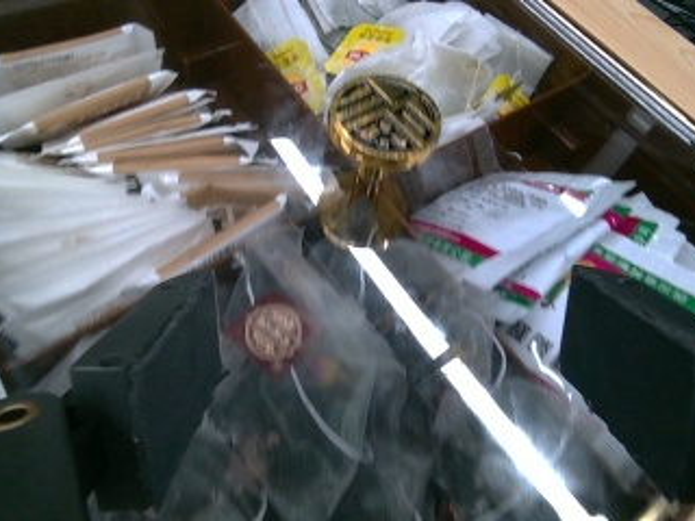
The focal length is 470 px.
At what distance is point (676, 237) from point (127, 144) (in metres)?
0.211

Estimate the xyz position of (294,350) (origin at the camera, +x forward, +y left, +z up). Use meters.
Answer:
(0.125, 0.014, -0.024)

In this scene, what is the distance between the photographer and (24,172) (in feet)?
0.492

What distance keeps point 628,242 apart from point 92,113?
20.9cm

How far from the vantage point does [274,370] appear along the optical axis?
0.123 metres

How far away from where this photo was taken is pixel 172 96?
0.618 ft

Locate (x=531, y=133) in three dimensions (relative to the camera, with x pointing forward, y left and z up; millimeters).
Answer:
(221, -86, 60)

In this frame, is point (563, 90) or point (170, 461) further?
point (563, 90)

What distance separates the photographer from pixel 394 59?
18.9 cm

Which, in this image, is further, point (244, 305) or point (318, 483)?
point (244, 305)

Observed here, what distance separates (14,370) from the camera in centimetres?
12.1

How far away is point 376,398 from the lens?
0.125 metres

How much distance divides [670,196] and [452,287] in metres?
0.132

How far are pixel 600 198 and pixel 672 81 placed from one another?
19.7cm

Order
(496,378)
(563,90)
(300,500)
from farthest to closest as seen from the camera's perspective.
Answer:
(563,90)
(496,378)
(300,500)

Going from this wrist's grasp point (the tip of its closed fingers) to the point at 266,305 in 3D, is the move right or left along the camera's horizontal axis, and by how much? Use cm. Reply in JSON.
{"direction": "left", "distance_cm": 3.3}

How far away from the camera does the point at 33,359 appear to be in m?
0.122

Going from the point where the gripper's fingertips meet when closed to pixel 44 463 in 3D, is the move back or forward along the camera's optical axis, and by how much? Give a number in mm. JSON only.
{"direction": "back", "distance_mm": 61}

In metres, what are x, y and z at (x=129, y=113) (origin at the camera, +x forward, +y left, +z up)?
(0.181, 0.084, 0.056)

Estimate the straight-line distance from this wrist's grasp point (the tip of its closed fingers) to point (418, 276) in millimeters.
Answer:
34

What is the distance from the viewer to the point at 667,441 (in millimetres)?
67

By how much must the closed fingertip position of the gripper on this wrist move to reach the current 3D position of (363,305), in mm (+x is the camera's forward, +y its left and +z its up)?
(25, 5, -4)

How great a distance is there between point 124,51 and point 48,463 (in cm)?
17.8

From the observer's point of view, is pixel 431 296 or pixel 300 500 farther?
pixel 431 296

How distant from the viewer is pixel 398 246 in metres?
0.148

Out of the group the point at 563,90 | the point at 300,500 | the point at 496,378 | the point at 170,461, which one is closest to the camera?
the point at 170,461

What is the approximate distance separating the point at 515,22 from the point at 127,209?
0.639ft
